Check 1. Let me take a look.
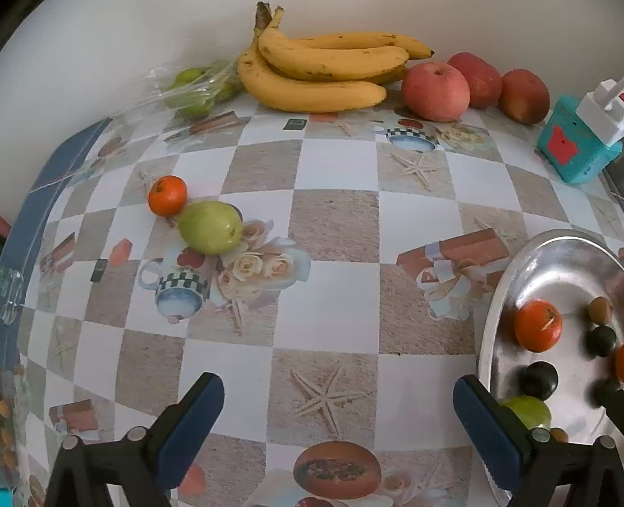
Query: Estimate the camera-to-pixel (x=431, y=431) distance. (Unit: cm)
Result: 13.3 cm
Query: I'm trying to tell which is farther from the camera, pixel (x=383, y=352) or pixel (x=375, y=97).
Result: pixel (x=375, y=97)
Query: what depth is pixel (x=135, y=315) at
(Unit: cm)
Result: 19.2 cm
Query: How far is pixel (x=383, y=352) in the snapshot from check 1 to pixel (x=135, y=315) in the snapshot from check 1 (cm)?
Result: 19.4 cm
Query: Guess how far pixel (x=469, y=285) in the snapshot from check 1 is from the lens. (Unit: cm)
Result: 17.3 cm
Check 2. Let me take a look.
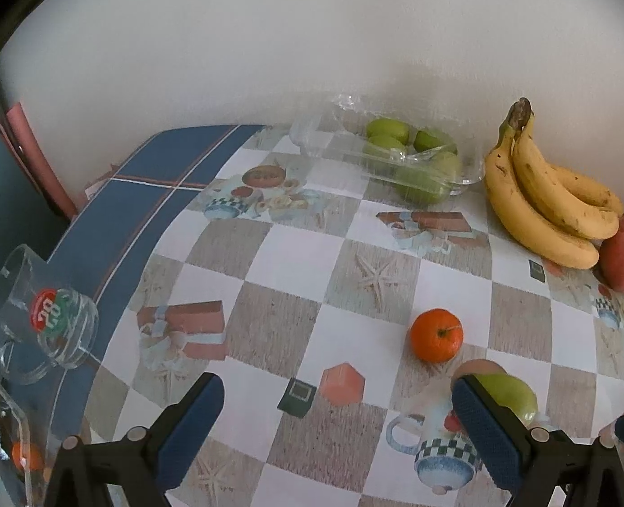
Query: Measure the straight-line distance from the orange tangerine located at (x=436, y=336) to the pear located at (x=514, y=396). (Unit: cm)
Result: 6.8 cm
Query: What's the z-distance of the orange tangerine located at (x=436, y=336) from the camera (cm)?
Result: 15.8 cm
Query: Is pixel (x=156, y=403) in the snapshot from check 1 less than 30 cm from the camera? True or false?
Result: true
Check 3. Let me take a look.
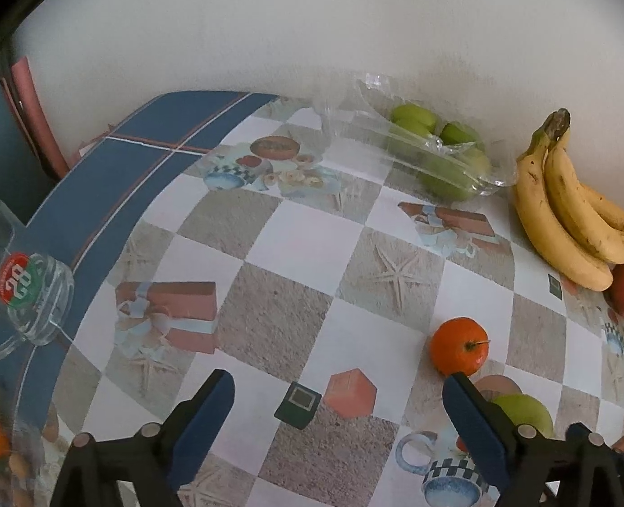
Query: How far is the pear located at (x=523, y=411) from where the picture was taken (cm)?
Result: 10.6 cm
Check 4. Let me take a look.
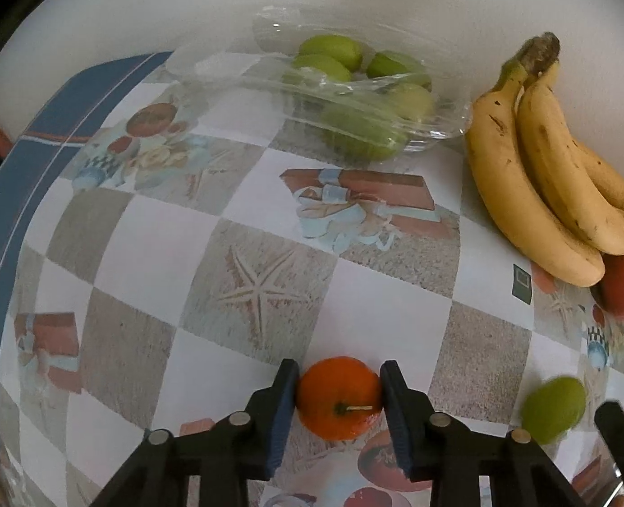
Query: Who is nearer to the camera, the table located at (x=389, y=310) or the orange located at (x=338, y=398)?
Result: the orange
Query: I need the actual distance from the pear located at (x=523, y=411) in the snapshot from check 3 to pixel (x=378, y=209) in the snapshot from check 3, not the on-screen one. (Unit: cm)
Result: 18.4 cm
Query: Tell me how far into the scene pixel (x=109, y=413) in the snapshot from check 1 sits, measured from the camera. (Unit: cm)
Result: 15.5 cm
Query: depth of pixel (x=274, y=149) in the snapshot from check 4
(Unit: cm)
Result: 16.1 cm
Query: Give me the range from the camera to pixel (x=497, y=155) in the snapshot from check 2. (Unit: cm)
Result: 21.7 cm
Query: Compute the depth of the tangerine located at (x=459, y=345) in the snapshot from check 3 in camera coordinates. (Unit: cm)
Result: 13.4 cm
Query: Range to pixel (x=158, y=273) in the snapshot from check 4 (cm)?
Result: 12.3 cm
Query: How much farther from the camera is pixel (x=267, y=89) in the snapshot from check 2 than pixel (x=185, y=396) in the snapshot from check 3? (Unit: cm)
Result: 21.2 cm
